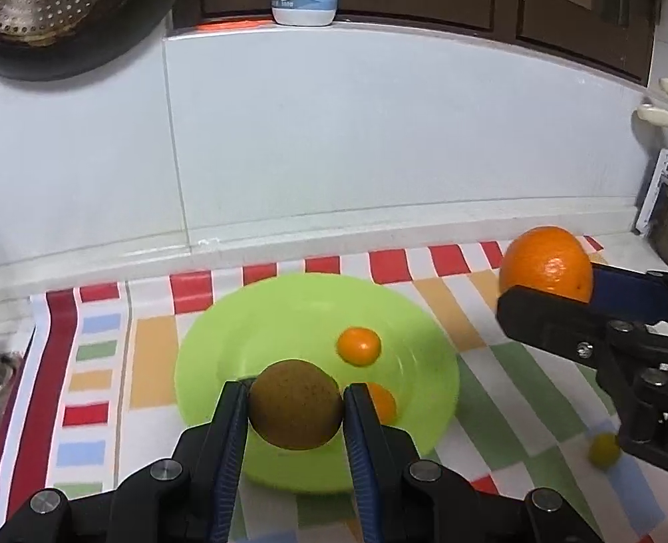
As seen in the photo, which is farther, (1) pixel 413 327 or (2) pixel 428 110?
(2) pixel 428 110

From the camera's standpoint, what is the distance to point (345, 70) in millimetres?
336

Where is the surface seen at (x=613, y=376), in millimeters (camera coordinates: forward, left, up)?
(88, -75, -26)

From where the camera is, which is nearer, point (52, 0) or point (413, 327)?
point (52, 0)

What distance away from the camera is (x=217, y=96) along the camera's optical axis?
31.5 centimetres

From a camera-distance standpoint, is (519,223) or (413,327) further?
(519,223)

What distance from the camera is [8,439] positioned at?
0.23 meters

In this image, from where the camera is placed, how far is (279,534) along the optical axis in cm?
20.9

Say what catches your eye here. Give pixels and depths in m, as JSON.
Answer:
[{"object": "brown round fruit", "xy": [295, 403], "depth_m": 0.109}, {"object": "green plate", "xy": [273, 325], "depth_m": 0.349}, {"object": "large orange", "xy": [547, 263], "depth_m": 0.127}]

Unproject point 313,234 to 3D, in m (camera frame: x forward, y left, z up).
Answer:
(0.415, 0.020, 0.038)

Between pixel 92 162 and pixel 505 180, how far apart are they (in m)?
0.45

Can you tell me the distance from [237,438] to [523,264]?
10.9 cm

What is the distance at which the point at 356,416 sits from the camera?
0.11 metres

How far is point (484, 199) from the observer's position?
471 millimetres

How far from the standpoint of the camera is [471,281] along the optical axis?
0.43 meters

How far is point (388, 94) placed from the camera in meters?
0.36

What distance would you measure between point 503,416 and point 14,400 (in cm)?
41.1

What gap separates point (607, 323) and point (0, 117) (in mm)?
423
